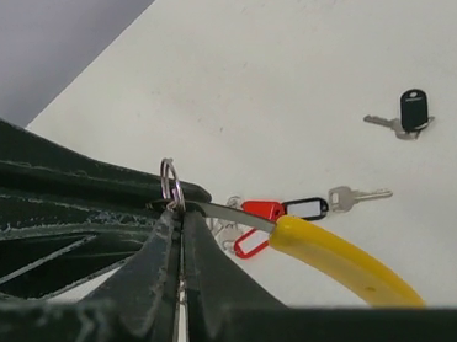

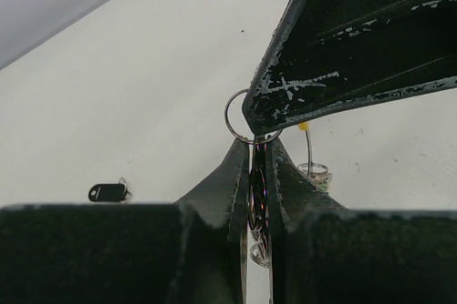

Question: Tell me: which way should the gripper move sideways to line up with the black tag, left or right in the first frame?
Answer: Right.

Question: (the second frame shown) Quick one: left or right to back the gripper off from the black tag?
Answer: Right.

